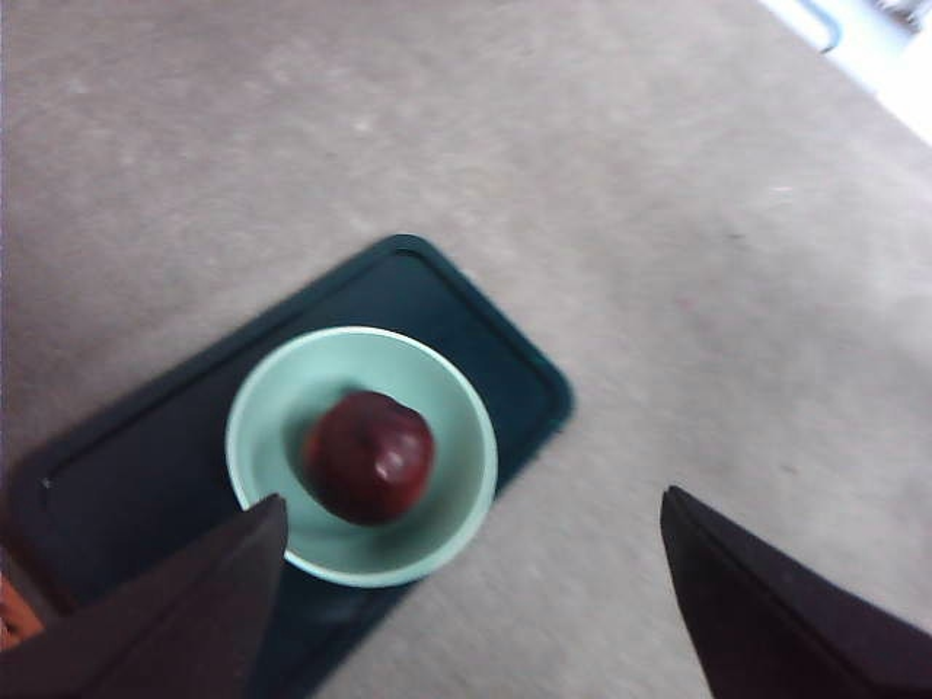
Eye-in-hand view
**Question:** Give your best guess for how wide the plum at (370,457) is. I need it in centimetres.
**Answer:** ~6.2 cm

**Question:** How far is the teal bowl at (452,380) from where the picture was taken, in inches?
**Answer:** ~13.4 in

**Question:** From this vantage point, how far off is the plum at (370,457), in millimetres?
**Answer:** ~303 mm

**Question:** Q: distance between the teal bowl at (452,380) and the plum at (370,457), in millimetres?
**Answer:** ~62 mm

